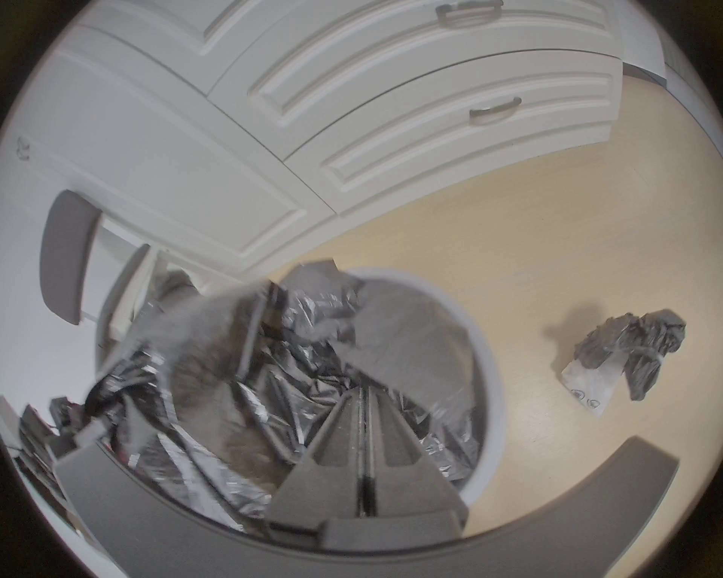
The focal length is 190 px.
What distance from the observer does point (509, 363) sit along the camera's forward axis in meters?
0.26

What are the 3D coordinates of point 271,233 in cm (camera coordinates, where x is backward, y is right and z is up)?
(-49.9, -24.8, 15.3)

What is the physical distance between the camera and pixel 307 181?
36.8 centimetres

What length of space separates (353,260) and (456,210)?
27.5 cm

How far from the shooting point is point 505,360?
0.26 metres

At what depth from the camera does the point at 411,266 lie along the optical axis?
40.9 cm

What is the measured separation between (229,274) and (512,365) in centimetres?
86.7

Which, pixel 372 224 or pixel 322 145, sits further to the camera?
pixel 372 224

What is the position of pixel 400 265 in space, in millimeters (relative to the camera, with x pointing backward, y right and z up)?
(-425, 86, 53)

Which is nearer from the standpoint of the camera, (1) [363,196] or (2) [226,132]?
(2) [226,132]

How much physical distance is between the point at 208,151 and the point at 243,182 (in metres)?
0.10

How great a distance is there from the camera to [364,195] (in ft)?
1.38

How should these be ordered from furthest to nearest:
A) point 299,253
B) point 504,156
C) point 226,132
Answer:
1. point 299,253
2. point 504,156
3. point 226,132

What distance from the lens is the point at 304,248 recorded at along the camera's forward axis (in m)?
0.59

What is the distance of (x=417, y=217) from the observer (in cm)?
43.8

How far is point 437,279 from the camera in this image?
370mm

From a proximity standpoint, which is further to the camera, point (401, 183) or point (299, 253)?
point (299, 253)

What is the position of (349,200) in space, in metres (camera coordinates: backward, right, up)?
(-0.428, -0.028, 0.207)

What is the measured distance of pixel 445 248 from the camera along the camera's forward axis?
0.38m

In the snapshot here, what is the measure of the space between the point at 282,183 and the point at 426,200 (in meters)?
0.33

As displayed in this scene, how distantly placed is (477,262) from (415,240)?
0.474ft

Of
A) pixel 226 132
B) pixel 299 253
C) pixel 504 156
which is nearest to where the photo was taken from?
pixel 226 132

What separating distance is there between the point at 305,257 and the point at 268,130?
0.39 meters
